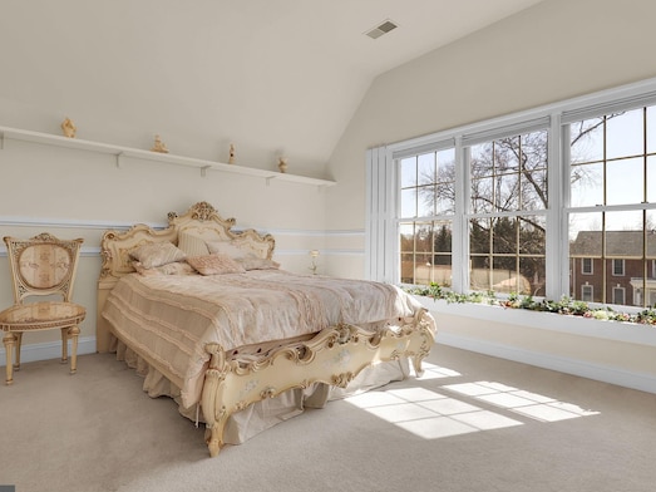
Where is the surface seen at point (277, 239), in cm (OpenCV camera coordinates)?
(-75, -10, 568)

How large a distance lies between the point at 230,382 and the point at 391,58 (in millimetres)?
4404

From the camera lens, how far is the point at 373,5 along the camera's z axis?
12.4ft

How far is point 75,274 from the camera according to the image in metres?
3.82

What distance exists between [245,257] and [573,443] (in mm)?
3504

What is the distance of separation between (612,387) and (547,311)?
77 cm

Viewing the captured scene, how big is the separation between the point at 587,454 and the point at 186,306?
2.51 m

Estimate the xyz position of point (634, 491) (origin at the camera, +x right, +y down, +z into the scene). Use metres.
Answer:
(1.44, 1.15, 1.76)

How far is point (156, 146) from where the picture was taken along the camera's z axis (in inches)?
172

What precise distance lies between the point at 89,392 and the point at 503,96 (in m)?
4.72

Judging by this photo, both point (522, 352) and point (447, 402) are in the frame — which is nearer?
point (447, 402)

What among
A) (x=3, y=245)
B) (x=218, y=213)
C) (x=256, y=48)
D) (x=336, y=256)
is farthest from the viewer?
(x=336, y=256)

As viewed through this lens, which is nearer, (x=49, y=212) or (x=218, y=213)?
(x=49, y=212)

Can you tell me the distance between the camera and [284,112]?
5171mm

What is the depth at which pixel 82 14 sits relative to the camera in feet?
10.9

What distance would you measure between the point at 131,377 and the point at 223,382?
1661 mm

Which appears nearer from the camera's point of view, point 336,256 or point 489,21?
point 489,21

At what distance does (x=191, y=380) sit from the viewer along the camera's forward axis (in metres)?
2.01

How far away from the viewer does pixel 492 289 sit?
423 cm

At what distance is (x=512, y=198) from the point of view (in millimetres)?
4122

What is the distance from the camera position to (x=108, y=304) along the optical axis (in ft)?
12.9

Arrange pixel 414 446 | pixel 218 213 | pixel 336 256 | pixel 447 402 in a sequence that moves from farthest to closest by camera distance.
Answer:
1. pixel 336 256
2. pixel 218 213
3. pixel 447 402
4. pixel 414 446

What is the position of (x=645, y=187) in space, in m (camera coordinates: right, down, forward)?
(2.72, -0.50, 3.22)
